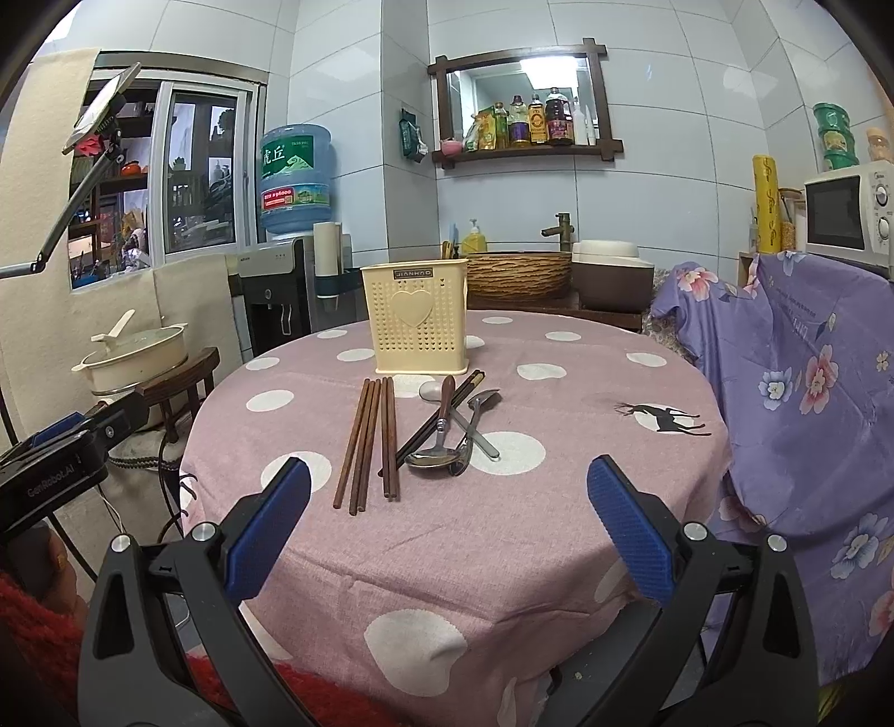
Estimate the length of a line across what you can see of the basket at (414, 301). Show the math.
Real size ~ 13.2 cm
Edges: (369, 319), (465, 316)
Apparent size = sqrt((465 - 369)**2 + (319 - 316)**2) = 96 px
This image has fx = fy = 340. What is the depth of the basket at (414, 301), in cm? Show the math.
Depth = focal length * real size / apparent size = 340 * 13.2 / 96 = 46.8 cm
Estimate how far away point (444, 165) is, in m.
1.29
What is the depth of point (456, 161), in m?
1.26
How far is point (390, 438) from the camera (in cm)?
31.2
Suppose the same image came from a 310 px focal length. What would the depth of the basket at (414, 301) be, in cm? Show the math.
Depth = focal length * real size / apparent size = 310 * 13.2 / 96 = 42.6 cm
